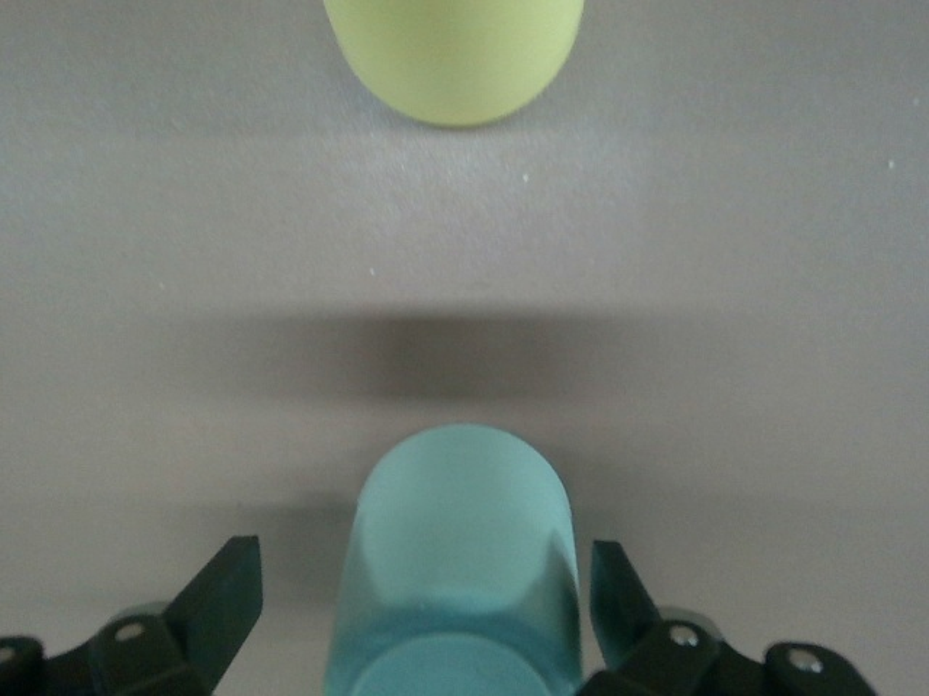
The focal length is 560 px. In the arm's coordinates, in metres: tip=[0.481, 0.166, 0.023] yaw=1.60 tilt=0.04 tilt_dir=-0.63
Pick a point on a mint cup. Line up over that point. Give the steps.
Mint cup: pixel (459, 587)
Where the gripper would land: (431, 554)
Error right in the picture ≈ 0.009 m
Error up in the picture ≈ 0.017 m, after correcting for the viewing angle (in raw pixels, the point is below the landing spot)
Picture right, in the arm's axes = (cos(yaw), sin(yaw)) = (cos(1.60), sin(1.60)) = (-0.029, 1.000)
Picture up, in the arm's axes = (-sin(yaw), cos(yaw)) = (-1.000, -0.029)
Move = error right × picture right + error up × picture up = 0.009 × (-0.029, 1.000) + 0.017 × (-1.000, -0.029) = (-0.017, 0.009) m
New position = tip + move = (0.481, 0.166) + (-0.017, 0.009) = (0.464, 0.175) m
Distance to move = √((-0.017)² + 0.009²) = 0.019 m
Lined up before moving (within 0.02 m)? 0.019 < 0.02, so yes
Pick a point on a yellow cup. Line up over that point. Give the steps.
Yellow cup: pixel (446, 61)
Where the gripper would land: (431, 554)
Error right in the picture ≈ 0.007 m
Error up in the picture ≈ 0.131 m
Picture right, in the arm's axes = (cos(yaw), sin(yaw)) = (cos(1.60), sin(1.60)) = (-0.029, 1.000)
Picture up, in the arm's axes = (-sin(yaw), cos(yaw)) = (-1.000, -0.029)
Move = error right × picture right + error up × picture up = 0.007 × (-0.029, 1.000) + 0.131 × (-1.000, -0.029) = (-0.131, 0.003) m
New position = tip + move = (0.481, 0.166) + (-0.131, 0.003) = (0.350, 0.169) m
Distance to move = √((-0.131)² + 0.003²) = 0.131 m
Lined up before moving (within 0.02 m)? 0.131 ≥ 0.02, so no
